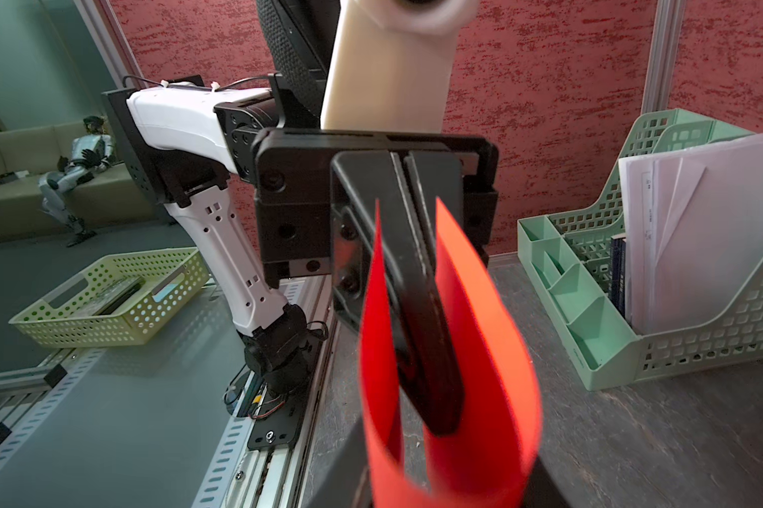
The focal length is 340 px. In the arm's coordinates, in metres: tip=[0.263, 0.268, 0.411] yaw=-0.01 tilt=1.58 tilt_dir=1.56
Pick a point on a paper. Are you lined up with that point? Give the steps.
Paper: pixel (480, 462)
Going straight down, the gripper lands at: (434, 399)
Offset right in the image ≈ 0.010 m
Offset up in the image ≈ -0.024 m
Image right, in the arm's axes = (cos(yaw), sin(yaw)) = (cos(-0.01), sin(-0.01)) = (1.000, -0.010)
Image up, in the arm's axes = (-sin(yaw), cos(yaw)) = (0.010, 1.000)
Move = offset right × image right + offset up × image up = 0.010 × (1.000, -0.010) + (-0.024) × (0.010, 1.000) = (0.010, -0.024) m
Goal = tip + move = (0.263, 0.268) + (0.010, -0.024) = (0.273, 0.244) m
Distance to move = √(0.010² + (-0.024)²) = 0.026 m
Lined up (within 0.02 m)? 0.026 ≥ 0.02, so no
